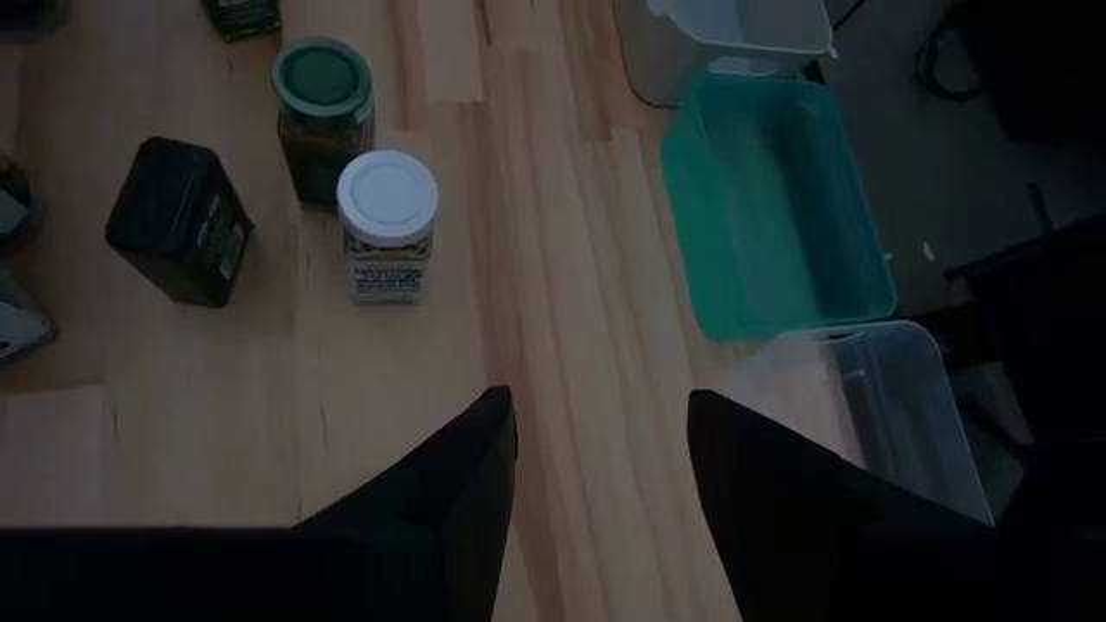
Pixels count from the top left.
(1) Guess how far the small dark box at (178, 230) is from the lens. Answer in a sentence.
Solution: The camera is separated from the small dark box at (178, 230) by 0.251 m.
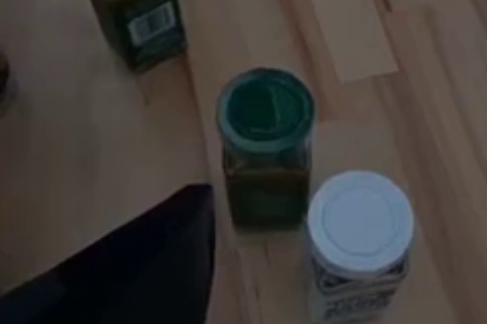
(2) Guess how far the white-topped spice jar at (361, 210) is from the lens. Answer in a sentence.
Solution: The camera is separated from the white-topped spice jar at (361, 210) by 0.275 m.
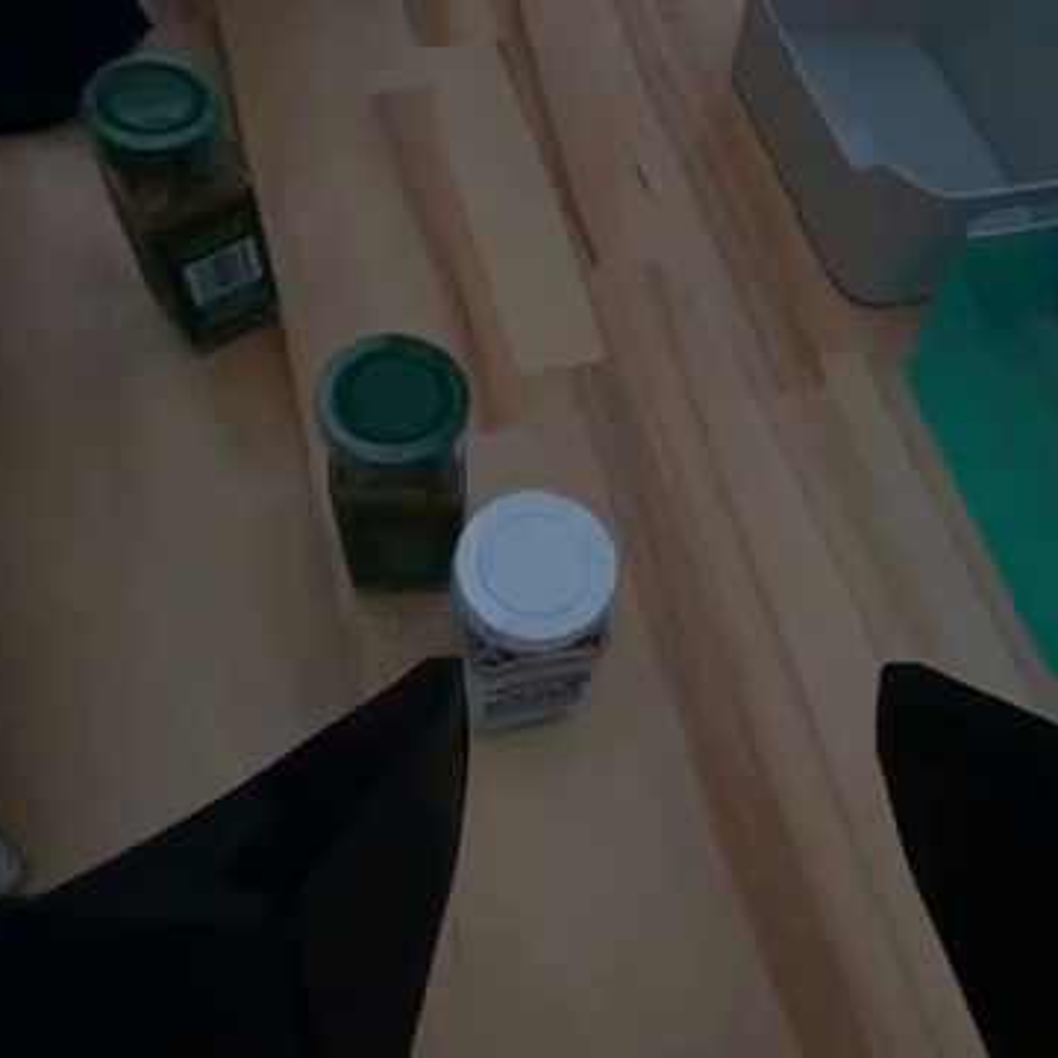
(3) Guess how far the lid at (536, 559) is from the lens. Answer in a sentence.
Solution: The camera is separated from the lid at (536, 559) by 0.265 m.
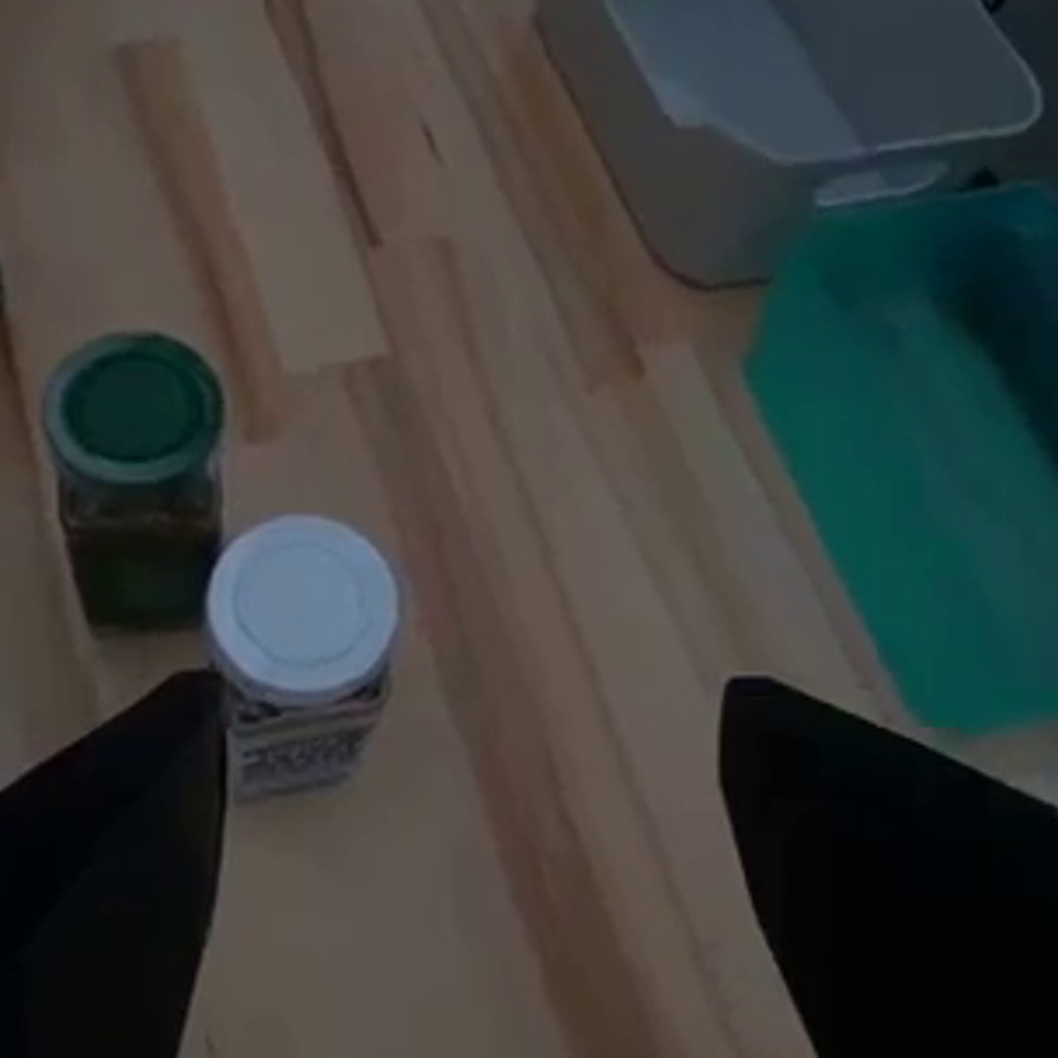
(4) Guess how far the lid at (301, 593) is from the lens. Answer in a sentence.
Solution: The camera is separated from the lid at (301, 593) by 0.266 m.
